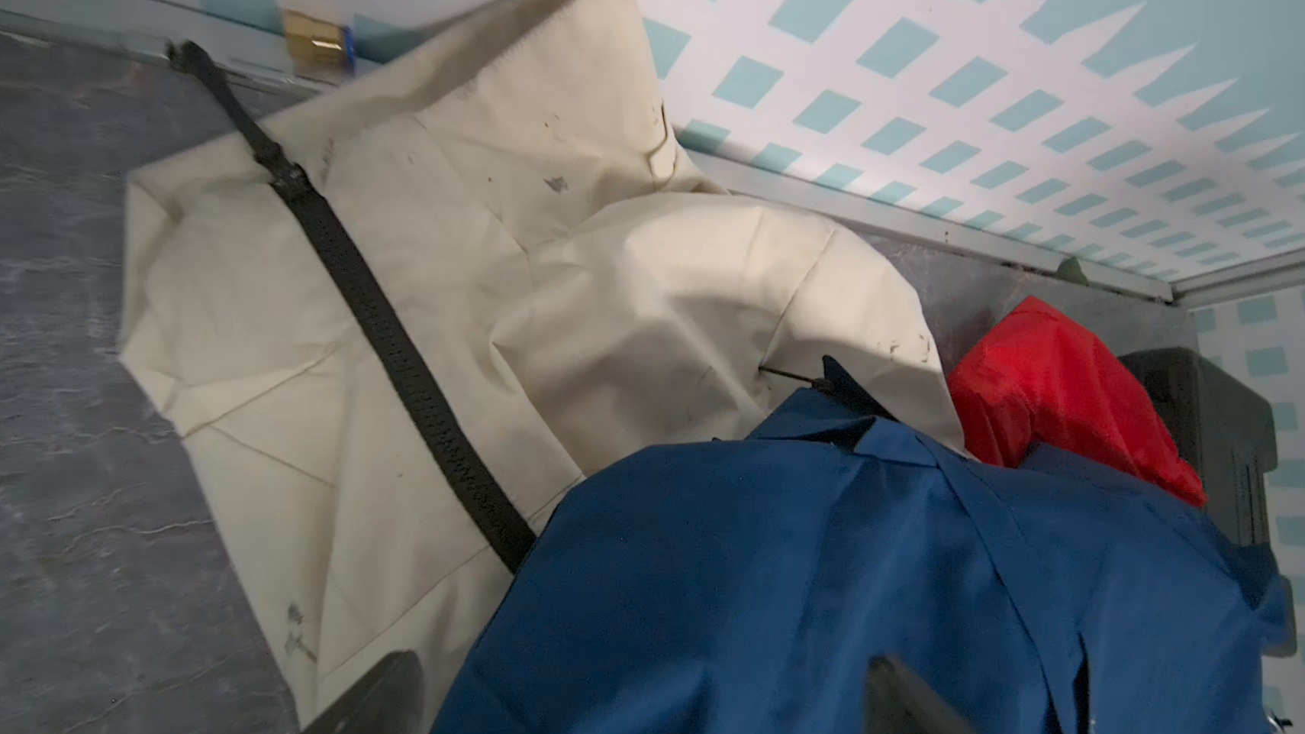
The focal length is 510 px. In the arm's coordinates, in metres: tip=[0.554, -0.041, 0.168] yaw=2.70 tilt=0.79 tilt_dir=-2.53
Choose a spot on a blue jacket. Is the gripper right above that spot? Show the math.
Blue jacket: at (646, 728)
Spot straight below the gripper: (491, 581)
Offset right in the picture ≈ 0.013 m
Offset up in the picture ≈ -0.016 m
Picture right, in the arm's axes = (cos(yaw), sin(yaw)) = (cos(2.70), sin(2.70)) = (-0.904, 0.427)
Picture up, in the arm's axes = (-sin(yaw), cos(yaw)) = (-0.427, -0.904)
Move = offset right × picture right + offset up × picture up = 0.013 × (-0.904, 0.427) + (-0.016) × (-0.427, -0.904) = (-0.005, 0.020) m
Goal = tip + move = (0.554, -0.041) + (-0.005, 0.020) = (0.549, -0.021) m
Length of the move = √((-0.005)² + 0.020²) = 0.021 m
Lined up (within 0.02 m)? 0.021 ≥ 0.02, so no
